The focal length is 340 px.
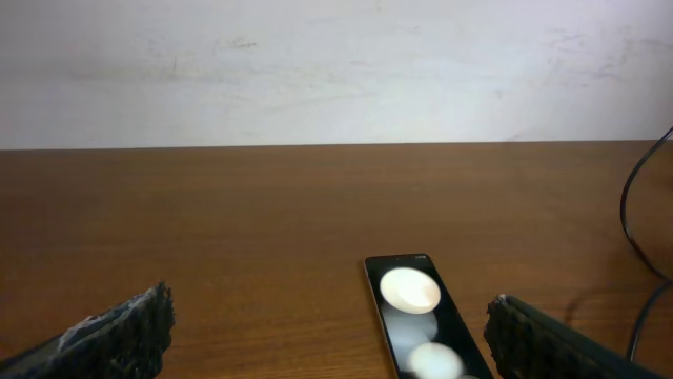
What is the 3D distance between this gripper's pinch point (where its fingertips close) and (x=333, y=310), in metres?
0.223

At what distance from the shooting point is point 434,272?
344 mm

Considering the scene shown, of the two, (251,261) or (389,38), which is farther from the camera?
(389,38)

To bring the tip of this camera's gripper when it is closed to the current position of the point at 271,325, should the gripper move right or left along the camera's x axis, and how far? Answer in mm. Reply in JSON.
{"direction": "left", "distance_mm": 54}

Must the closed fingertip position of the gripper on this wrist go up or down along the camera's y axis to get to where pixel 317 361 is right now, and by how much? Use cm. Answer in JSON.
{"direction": "down", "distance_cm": 9.8}

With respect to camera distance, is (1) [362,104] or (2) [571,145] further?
(2) [571,145]

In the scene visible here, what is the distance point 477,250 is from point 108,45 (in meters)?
0.584

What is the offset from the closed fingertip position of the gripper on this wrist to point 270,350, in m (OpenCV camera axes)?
(-0.051, 0.093, 0.174)

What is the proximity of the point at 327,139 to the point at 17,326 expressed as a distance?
470 mm

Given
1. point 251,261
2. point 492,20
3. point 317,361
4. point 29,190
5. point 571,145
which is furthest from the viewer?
point 571,145

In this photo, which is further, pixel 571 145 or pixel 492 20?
pixel 571 145

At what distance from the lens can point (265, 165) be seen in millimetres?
546

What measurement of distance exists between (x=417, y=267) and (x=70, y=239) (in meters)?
0.379

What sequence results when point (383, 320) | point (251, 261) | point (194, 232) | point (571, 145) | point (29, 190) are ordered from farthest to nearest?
point (571, 145) → point (29, 190) → point (194, 232) → point (251, 261) → point (383, 320)

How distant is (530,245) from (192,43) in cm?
54.3

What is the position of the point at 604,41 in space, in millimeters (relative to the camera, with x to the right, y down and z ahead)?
(475, -264, 600)

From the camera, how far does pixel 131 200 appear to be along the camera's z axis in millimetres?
444

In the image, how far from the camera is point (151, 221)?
408 mm

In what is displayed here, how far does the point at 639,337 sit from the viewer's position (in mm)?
293

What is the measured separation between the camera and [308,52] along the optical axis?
21.44 inches

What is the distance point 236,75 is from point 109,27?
0.184 m

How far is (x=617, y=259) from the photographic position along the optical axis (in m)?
0.381

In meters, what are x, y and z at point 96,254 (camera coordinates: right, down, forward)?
(-0.253, 0.067, 0.356)

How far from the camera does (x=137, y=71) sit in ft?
1.718

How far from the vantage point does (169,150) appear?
1.906 ft

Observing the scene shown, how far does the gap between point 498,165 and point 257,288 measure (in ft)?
1.502

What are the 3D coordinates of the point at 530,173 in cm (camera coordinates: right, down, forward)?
(32.1, -2.8, 56.3)
